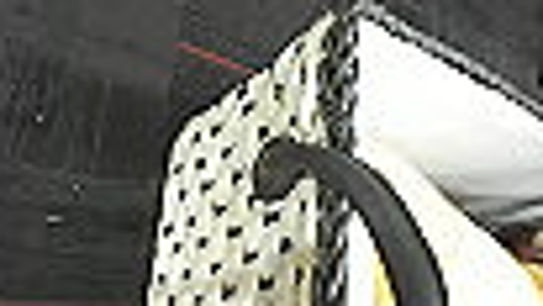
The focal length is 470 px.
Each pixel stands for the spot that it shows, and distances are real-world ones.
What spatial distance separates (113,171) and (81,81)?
0.475 feet

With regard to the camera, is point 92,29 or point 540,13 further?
point 540,13

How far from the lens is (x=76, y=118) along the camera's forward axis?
74.8 centimetres

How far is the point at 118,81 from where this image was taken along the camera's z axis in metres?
0.79

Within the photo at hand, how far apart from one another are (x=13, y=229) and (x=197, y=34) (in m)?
0.43

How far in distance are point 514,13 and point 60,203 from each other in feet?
4.67

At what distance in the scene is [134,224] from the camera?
0.78 metres

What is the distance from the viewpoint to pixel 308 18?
39.79 inches

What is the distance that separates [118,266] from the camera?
76.2cm

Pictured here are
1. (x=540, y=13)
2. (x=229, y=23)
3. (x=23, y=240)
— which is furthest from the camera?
(x=540, y=13)

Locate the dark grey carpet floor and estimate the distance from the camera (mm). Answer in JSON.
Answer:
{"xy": [23, 81], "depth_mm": 715}

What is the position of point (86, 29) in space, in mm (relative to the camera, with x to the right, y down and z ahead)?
(-284, -192, 770)

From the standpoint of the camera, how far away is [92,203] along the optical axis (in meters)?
0.75

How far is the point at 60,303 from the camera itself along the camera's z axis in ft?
2.34

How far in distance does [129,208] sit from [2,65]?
0.881 feet

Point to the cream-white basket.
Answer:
(234,292)

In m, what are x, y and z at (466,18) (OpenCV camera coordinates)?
(0.562, -0.388, 1.327)

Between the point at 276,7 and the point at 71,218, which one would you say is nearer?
the point at 71,218

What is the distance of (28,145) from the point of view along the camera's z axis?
71.0cm
